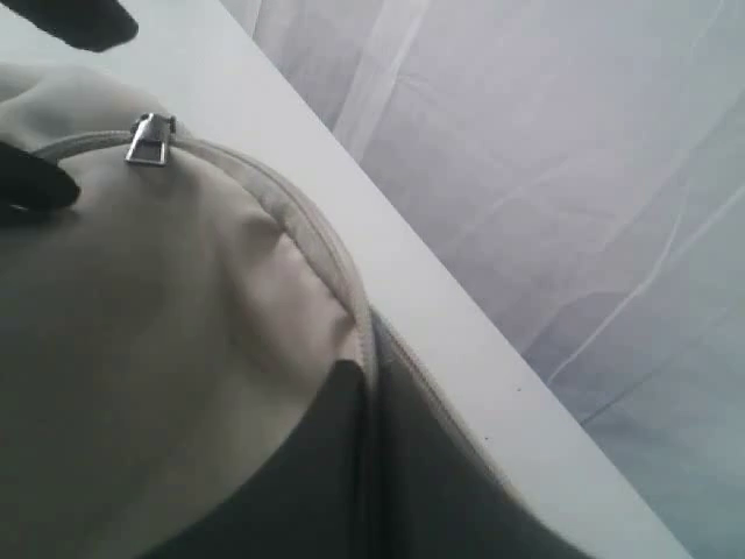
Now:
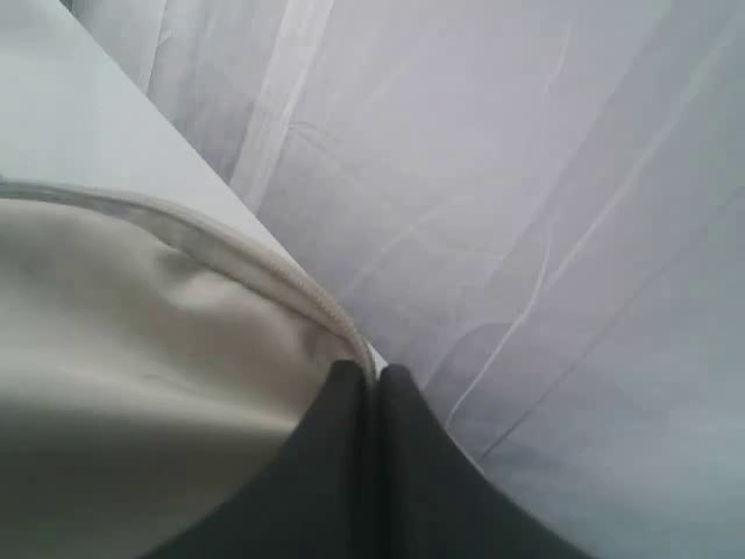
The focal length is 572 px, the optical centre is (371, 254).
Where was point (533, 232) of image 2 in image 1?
[663, 200]
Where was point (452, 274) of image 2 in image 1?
[564, 238]
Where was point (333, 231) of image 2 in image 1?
[437, 187]
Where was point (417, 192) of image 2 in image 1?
[533, 152]
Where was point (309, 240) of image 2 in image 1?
[411, 195]
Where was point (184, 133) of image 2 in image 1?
[288, 80]
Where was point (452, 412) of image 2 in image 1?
[551, 377]
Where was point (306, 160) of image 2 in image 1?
[414, 112]
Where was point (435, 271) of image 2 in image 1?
[546, 235]
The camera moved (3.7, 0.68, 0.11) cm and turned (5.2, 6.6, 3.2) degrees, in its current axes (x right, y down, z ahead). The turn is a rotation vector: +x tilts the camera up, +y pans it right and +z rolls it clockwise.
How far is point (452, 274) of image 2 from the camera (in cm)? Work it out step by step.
In image 1: (564, 238)
Lens distortion: small
Without the rotation = (564, 238) rotated by (-5.2, -6.6, -3.2) degrees = (493, 281)
Shift in x = 493 − 452 = 41 px
Pixels from centre = 493 − 371 = 122 px
Depth = (focal length × move right − pixels from centre × move ahead) ÷ shift = (572 × 3.7 − 122 × 0.11) ÷ 41 = (2116.4 − 13.42) ÷ 41 = 2102.98 ÷ 41 = 51.3 cm
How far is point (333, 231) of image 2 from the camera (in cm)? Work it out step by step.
In image 1: (437, 187)
Lens distortion: small
Without the rotation = (437, 187) rotated by (-5.2, -6.6, -3.2) degrees = (368, 238)
Shift in x = 368 − 333 = 35 px
Pixels from centre = 368 − 371 = -3 px
Depth = (focal length × move right − pixels from centre × move ahead) ÷ shift = (572 × 3.7 − (-3) × 0.11) ÷ 35 = (2116.4 − (-0.33)) ÷ 35 = 2116.73 ÷ 35 = 60.5 cm
